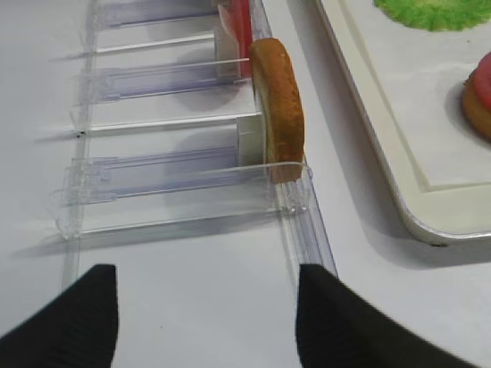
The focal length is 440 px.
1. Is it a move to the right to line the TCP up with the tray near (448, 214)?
Yep.
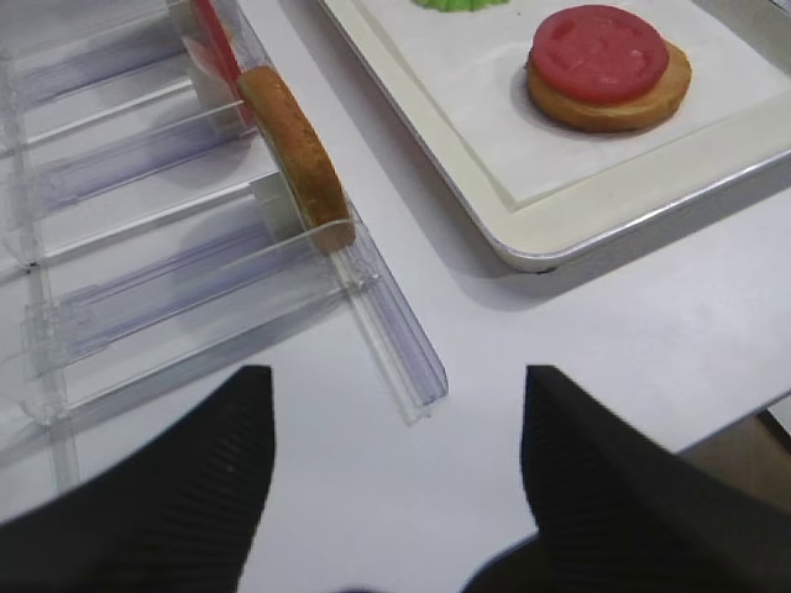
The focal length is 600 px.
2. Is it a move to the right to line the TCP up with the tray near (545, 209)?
Yep.
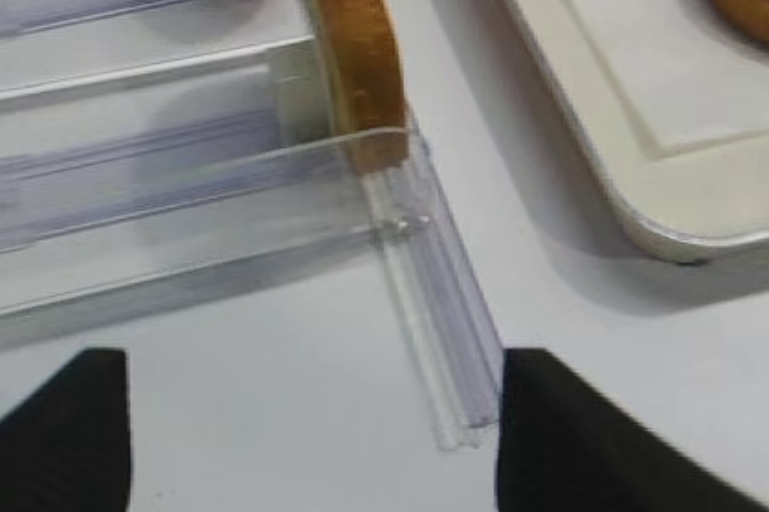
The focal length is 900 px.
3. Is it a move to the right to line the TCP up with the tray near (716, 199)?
Yep.
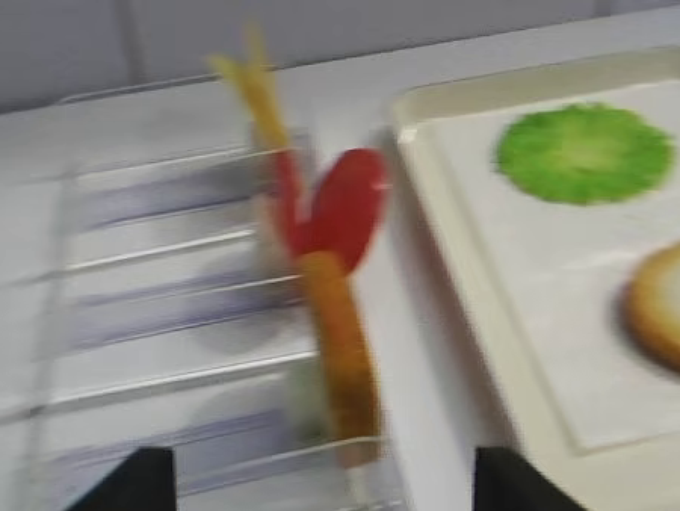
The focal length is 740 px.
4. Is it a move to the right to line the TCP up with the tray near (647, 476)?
Yep.
